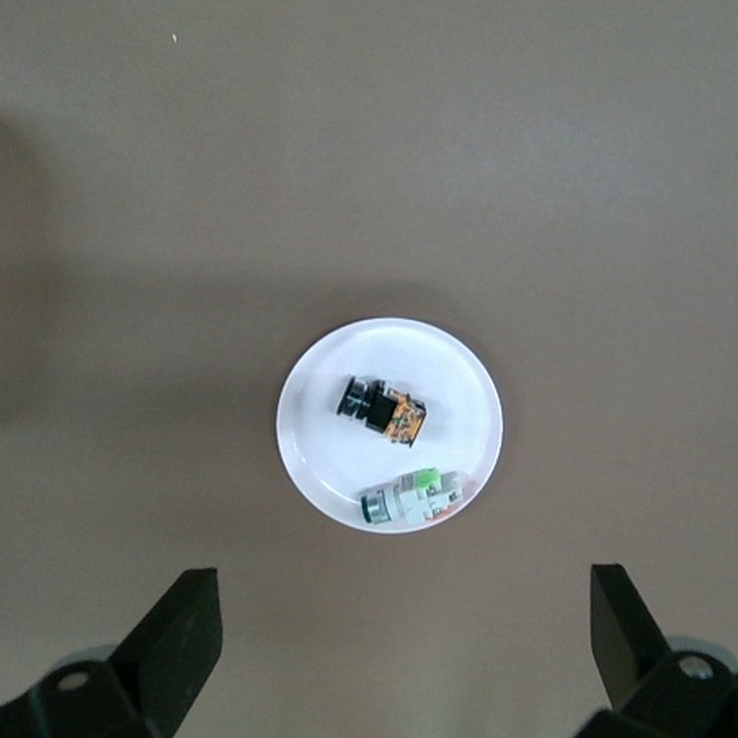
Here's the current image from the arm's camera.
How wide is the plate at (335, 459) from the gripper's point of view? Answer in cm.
18.5 cm.
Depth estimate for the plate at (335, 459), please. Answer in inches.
21.1 in.
